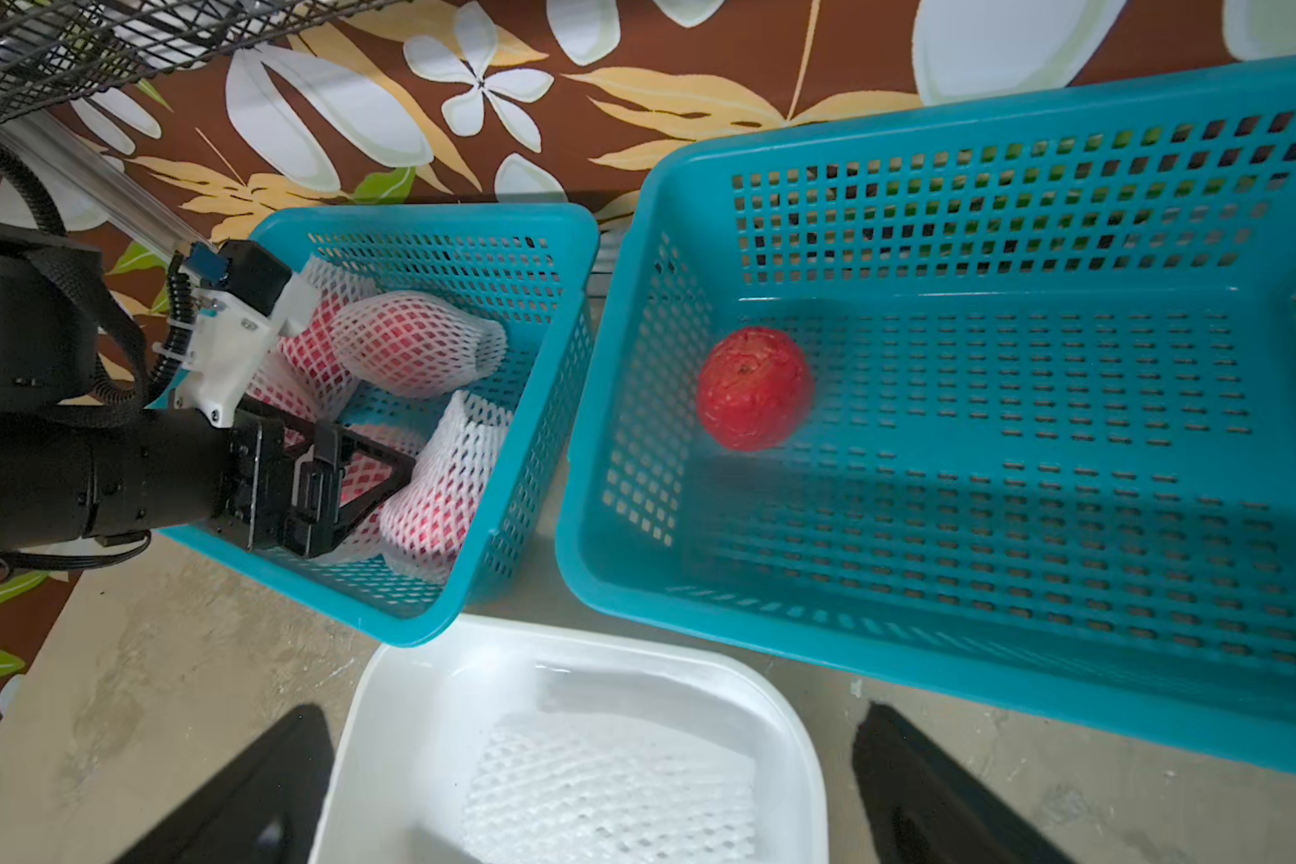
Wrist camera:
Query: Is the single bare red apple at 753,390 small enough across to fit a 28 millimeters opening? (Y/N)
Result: N
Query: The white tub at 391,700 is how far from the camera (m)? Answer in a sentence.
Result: The white tub at 391,700 lies at roughly 0.325 meters from the camera.
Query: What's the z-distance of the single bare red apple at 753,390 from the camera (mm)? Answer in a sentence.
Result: The range from the camera to the single bare red apple at 753,390 is 303 millimeters.
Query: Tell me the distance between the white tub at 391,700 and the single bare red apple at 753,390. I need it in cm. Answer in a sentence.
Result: The white tub at 391,700 and the single bare red apple at 753,390 sit about 26.8 centimeters from each other.
